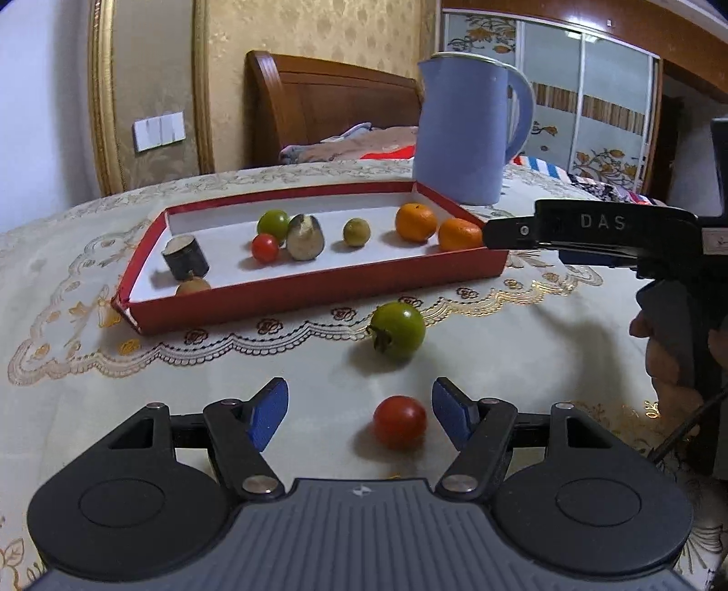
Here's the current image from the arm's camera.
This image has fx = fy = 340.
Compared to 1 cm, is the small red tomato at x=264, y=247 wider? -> yes
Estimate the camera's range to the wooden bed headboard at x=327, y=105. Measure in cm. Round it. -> 138 cm
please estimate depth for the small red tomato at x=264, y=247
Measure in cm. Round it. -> 29 cm
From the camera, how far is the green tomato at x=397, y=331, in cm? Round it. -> 20 cm
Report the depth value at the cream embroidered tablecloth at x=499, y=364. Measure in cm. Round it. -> 21 cm
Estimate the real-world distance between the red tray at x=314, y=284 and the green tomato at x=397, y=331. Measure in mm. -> 71 mm
